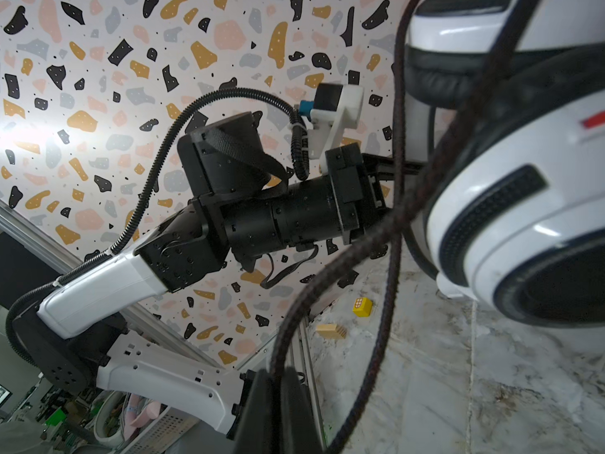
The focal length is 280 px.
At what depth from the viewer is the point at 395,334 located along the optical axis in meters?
0.487

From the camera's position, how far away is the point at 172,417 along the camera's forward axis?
684 mm

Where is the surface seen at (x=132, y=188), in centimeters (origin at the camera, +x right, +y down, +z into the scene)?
(-39.5, -8.3, 61.3)

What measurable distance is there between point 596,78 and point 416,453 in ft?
1.320

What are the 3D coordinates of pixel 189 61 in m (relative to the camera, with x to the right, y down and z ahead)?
(-0.235, -0.319, 0.552)

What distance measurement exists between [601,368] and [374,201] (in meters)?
0.273

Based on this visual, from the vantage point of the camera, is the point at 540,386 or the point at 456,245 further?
the point at 540,386

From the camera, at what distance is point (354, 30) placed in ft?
1.848

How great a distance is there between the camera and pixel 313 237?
0.842 ft

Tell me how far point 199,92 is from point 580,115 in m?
0.618

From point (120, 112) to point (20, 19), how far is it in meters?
0.235

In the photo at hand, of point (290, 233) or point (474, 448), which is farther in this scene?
point (474, 448)

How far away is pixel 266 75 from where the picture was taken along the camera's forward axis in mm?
575

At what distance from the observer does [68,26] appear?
0.510 metres

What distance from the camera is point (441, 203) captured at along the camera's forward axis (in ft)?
0.352

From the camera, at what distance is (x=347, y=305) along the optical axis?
62.3 cm

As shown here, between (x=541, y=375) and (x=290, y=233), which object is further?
(x=541, y=375)

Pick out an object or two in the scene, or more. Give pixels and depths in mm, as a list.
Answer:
- white basket [159,433]: 703 mm
